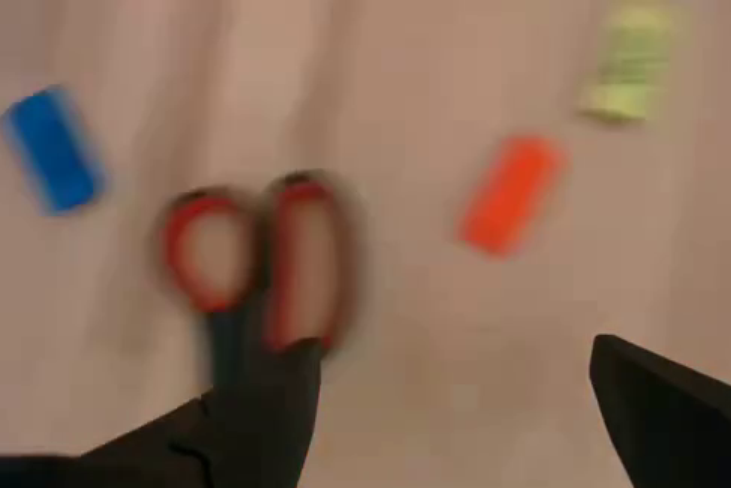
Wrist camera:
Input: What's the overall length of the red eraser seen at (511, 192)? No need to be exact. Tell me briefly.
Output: That's around 50 millimeters.
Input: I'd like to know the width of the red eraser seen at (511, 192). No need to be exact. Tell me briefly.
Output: The red eraser seen at (511, 192): about 24 millimeters.
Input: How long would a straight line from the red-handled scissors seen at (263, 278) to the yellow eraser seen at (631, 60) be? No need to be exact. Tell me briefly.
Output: Looks like 168 millimeters.
